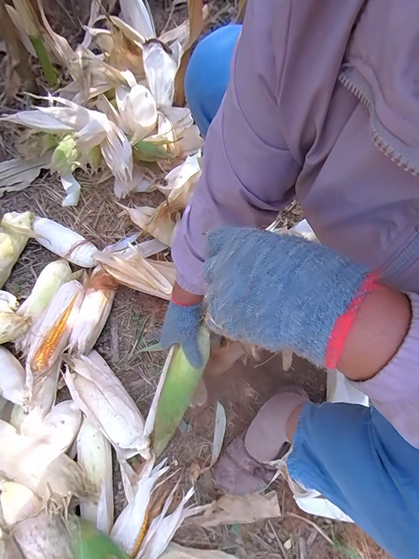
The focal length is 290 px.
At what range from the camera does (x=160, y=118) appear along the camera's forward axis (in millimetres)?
872

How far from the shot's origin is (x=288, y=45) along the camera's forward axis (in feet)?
0.527

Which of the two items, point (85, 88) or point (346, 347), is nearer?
point (346, 347)

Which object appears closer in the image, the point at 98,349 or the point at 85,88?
the point at 98,349

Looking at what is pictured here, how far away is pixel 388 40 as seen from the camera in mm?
128

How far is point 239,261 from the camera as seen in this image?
222 millimetres

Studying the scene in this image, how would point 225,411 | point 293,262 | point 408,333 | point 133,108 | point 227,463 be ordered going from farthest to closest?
point 133,108
point 225,411
point 227,463
point 293,262
point 408,333

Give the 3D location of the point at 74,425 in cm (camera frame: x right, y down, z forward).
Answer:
(-27.3, 29.4, 58.9)

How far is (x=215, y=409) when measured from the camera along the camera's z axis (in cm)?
63.6

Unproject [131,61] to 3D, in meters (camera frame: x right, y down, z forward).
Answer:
(-0.236, -0.660, 0.884)

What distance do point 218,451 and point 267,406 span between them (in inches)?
5.52

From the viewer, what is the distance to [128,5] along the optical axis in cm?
90.2

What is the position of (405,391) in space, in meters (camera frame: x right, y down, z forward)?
(0.112, 0.064, 0.166)

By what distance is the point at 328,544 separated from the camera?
0.564 meters

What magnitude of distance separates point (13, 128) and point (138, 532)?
114.3 centimetres

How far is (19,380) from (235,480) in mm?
454

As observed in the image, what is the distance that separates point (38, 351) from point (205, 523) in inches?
18.04

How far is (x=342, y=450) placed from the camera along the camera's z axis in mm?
300

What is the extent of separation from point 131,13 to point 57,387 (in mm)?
1110

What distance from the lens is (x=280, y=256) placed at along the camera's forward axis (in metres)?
0.207

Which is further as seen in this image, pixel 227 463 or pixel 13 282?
pixel 13 282

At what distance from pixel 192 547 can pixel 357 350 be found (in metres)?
0.592

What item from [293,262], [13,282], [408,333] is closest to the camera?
[408,333]
